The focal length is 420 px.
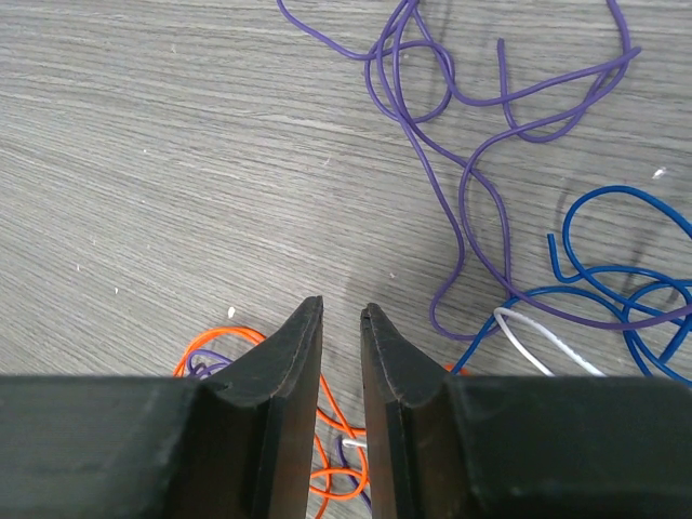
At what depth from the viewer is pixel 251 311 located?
193 millimetres

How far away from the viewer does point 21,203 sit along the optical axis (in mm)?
264

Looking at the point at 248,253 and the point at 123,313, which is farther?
the point at 123,313

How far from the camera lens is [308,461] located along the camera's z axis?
107mm

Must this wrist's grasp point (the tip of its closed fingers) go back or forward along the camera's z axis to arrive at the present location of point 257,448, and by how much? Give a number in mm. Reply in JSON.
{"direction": "back", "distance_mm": 97}

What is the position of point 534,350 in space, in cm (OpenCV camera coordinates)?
(6.4, 3.1, 14.4)

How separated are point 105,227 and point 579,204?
0.229 metres

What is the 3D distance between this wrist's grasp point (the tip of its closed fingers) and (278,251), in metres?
0.050

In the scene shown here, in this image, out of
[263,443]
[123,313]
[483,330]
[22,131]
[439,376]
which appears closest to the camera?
[263,443]

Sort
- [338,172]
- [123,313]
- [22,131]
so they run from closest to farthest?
[338,172]
[123,313]
[22,131]

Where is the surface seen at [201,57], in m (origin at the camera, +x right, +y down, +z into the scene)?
(-0.068, -0.094, 0.197)

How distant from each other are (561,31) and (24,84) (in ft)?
0.961

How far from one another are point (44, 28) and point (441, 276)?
0.876 ft

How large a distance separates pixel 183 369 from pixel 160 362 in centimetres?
2.4

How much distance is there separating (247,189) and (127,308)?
102 millimetres

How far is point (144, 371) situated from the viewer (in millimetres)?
226

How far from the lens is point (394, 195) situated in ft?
0.530

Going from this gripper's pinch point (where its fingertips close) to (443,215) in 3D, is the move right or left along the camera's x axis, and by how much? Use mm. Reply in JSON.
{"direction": "right", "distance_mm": 38}

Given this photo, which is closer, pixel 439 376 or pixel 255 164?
pixel 439 376

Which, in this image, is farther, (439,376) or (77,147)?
(77,147)

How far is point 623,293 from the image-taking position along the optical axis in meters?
0.132

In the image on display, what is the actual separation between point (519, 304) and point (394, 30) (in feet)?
0.358

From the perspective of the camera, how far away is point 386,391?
0.070m

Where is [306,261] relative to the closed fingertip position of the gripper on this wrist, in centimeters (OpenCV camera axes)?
(-1.5, -1.7, 3.0)

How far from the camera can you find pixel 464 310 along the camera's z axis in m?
0.153

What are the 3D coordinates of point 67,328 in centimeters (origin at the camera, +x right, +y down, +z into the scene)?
(-16.8, 4.1, 25.2)

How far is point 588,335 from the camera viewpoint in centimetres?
13.7
